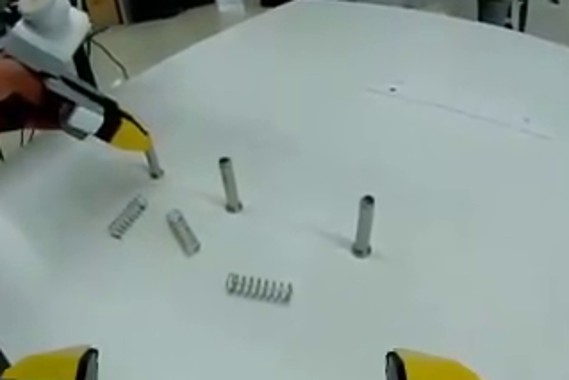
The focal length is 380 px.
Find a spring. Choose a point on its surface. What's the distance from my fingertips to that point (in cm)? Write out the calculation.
Where the fingertips would meet: at (244, 364), depth ≈ 12.5 cm
Spring: at (241, 286), depth ≈ 29.8 cm
Ahead = object depth − fingertip depth = 29.8 − 12.5 = 17.3 cm
Right of the fingertips ≈ 0.2 cm
Down from the fingertips ≈ 1.4 cm
Distance = √(ahead² + right² + down²) = √(17.3² + 0.2² + 1.4²) = 17.4 cm
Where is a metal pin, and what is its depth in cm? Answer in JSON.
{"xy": [225, 161], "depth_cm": 34.3}
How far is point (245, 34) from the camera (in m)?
0.852
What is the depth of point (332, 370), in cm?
23.2
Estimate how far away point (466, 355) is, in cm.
21.4
